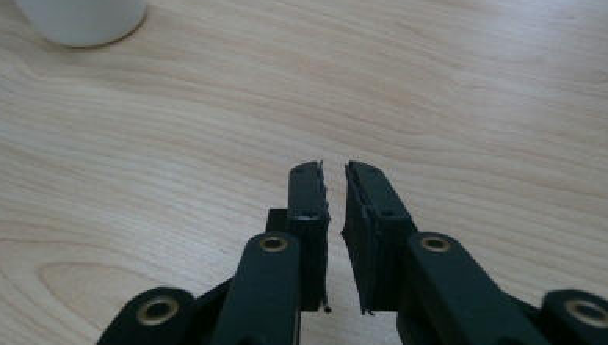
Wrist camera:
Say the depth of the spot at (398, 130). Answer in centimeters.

Around 18.3 centimetres.

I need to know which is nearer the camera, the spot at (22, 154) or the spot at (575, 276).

Should be the spot at (575, 276).

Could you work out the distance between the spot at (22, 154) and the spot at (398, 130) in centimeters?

roughly 19.2 centimetres

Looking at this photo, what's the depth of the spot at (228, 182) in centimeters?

I'd say 16.3 centimetres.

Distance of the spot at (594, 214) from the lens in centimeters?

The spot at (594, 214) sits about 15.9 centimetres away.

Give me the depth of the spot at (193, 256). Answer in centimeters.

The depth is 14.3 centimetres.

